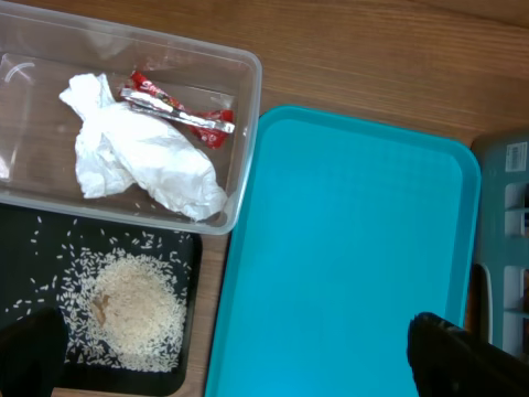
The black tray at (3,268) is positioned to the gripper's left.
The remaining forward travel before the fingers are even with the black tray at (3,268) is 26 centimetres.
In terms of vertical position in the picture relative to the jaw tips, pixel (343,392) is further down.
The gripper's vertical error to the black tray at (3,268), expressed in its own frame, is 18 centimetres down.
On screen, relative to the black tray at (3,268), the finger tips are lower.
